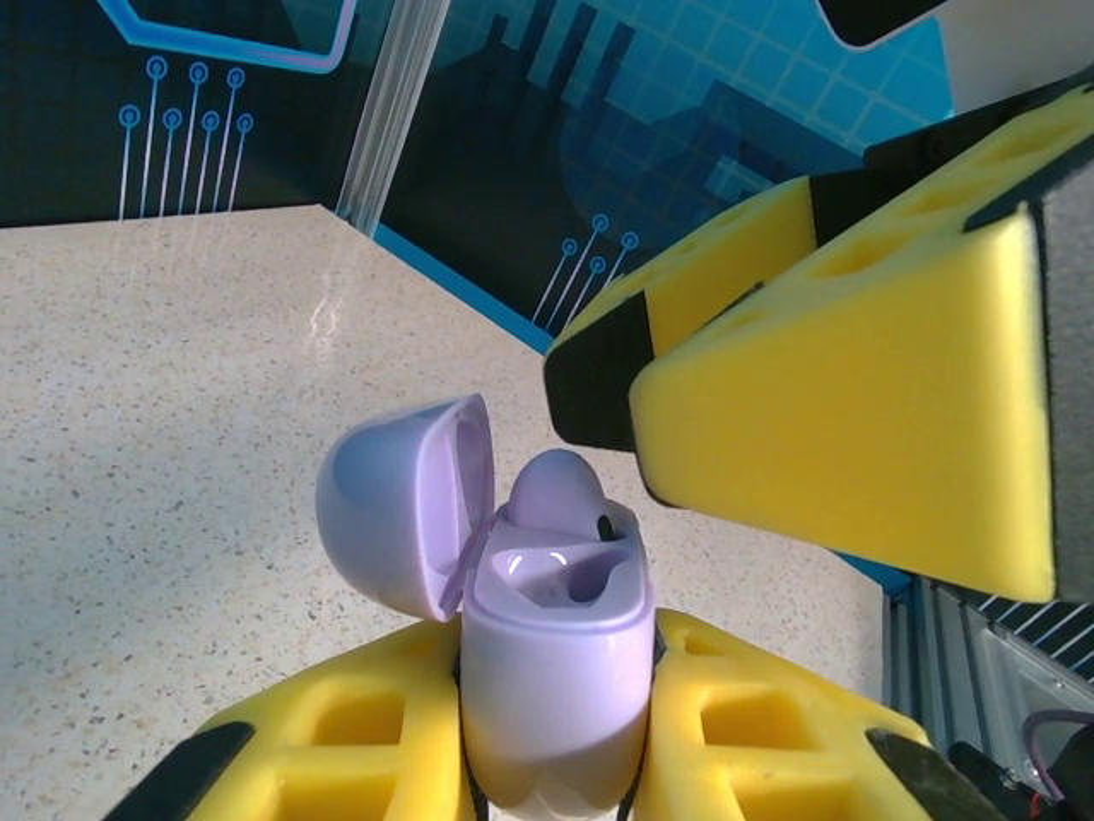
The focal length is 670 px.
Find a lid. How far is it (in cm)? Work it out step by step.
Pixel: (404, 495)
Opposite edges: (405, 411), (405, 613)
Size in pixels = 613 - 411 = 202 px
True size: about 2.2 cm
Distance from the camera = focal length * true size / size in pixels = 670 * 2.2 / 202 = 7.3 cm
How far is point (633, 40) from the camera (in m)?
0.620
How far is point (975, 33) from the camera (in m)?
0.122
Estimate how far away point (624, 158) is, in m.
0.658
